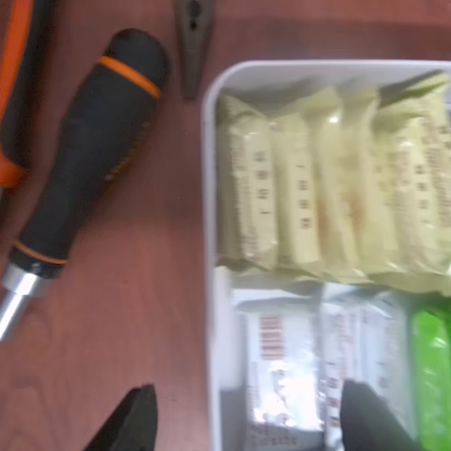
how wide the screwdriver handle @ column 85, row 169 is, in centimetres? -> Approximately 3.1 centimetres.
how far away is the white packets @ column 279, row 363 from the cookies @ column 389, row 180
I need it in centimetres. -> About 10.1 centimetres apart.
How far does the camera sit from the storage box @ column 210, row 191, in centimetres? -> The storage box @ column 210, row 191 sits about 16.3 centimetres away.
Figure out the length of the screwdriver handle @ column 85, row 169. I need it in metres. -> I'd say 0.119 metres.
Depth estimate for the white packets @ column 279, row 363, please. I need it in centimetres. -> That's 18.5 centimetres.
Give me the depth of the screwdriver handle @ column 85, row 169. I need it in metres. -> The camera is 0.172 metres from the screwdriver handle @ column 85, row 169.
